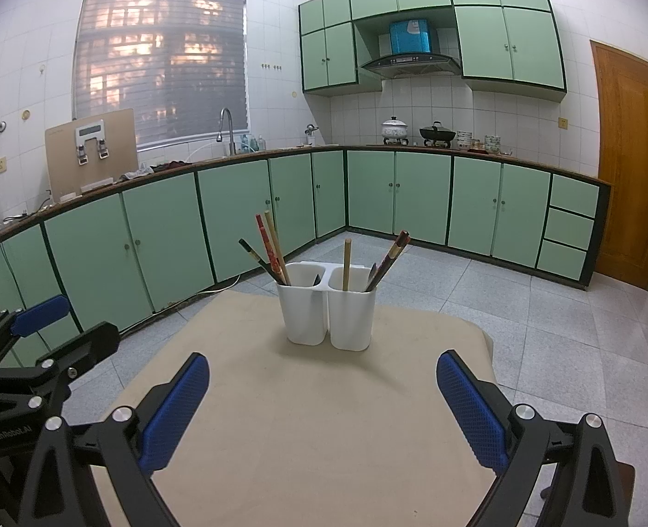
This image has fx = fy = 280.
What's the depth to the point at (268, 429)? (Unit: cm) I'd say 31.2 centimeters.
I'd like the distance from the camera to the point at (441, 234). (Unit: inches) The depth is 80.6 inches.
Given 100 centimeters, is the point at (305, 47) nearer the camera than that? No
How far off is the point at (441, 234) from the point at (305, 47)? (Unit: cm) Looks like 221.2 centimeters.
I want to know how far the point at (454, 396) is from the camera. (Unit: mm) Somewhere near 92 millimeters.
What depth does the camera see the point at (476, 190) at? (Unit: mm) Estimated at 1733 millimeters.
